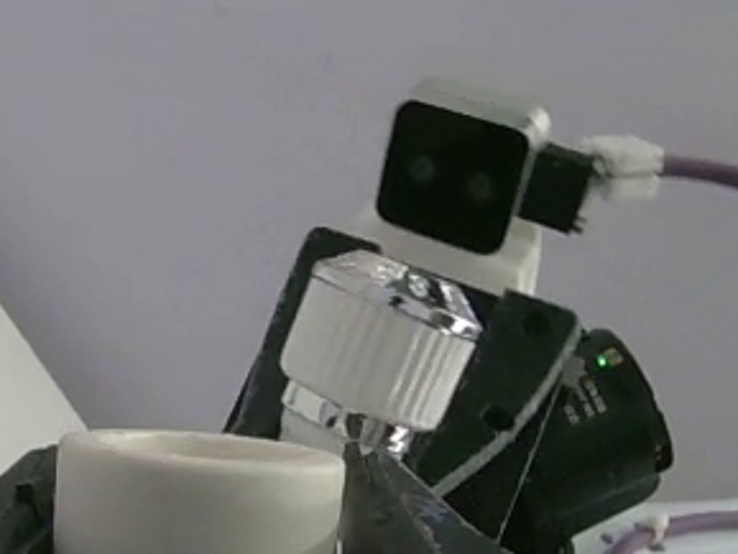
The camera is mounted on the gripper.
Camera distance of the spot at pixel (563, 299) (mm)? No need to be exact. Tell me briefly. Answer: Looks like 829 mm.
Camera distance of the spot at pixel (509, 233) (mm)? No need to be exact. Tell me briefly. Answer: Looks like 303 mm.
Camera distance of the spot at pixel (26, 294) (mm)? No need to be exact. Tell me briefly. Answer: Looks like 858 mm.
